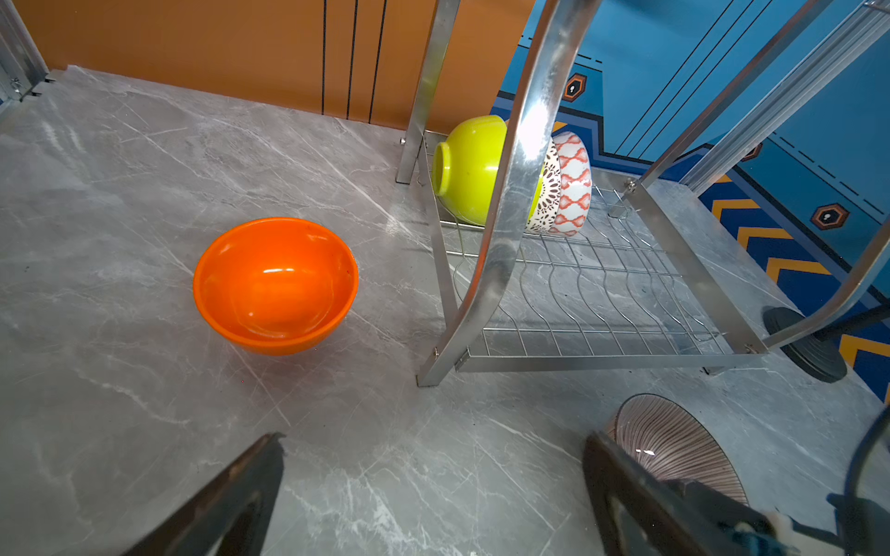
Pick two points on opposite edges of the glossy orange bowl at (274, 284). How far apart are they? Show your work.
Actual size ≈ 11.1 cm
Opposite edges: (213, 242), (339, 324)
Size in the image = √((339 - 213)² + (324 - 242)²) = 150 px
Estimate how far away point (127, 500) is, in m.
0.18
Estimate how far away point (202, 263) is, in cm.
21.9
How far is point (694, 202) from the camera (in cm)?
69.6
